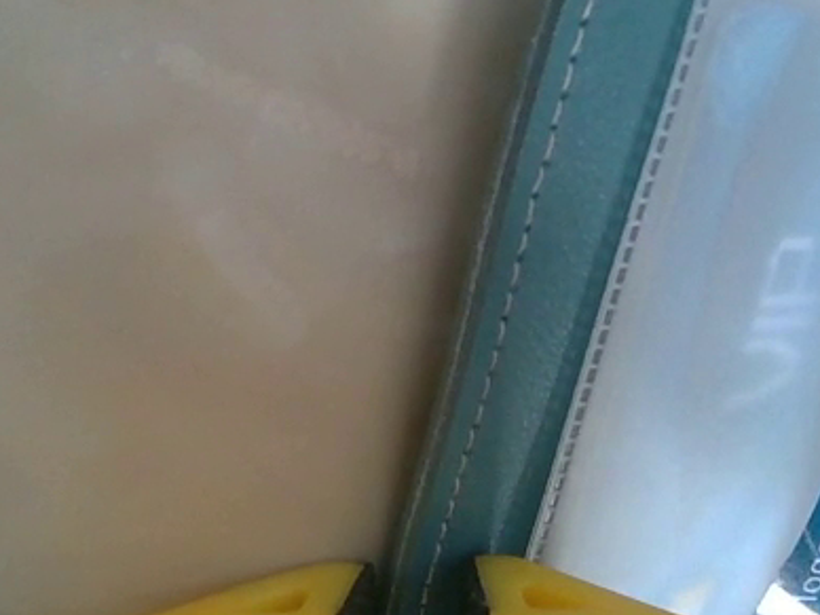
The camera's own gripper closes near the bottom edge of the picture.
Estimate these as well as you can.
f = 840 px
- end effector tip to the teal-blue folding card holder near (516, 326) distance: 1.4 inches
